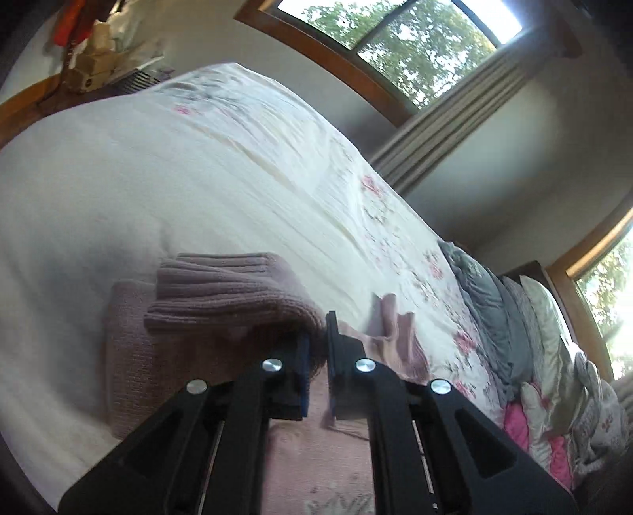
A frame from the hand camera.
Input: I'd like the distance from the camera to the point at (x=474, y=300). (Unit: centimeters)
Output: Depth: 91 centimeters.
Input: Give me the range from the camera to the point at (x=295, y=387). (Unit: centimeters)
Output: 7 centimeters, roughly.
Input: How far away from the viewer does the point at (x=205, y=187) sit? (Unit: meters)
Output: It's 0.28 meters away.
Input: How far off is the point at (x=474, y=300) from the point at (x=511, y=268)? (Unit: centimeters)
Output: Roughly 100 centimeters.
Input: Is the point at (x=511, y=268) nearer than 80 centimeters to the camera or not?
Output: No.
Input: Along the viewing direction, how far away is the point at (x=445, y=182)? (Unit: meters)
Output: It's 1.46 meters away.
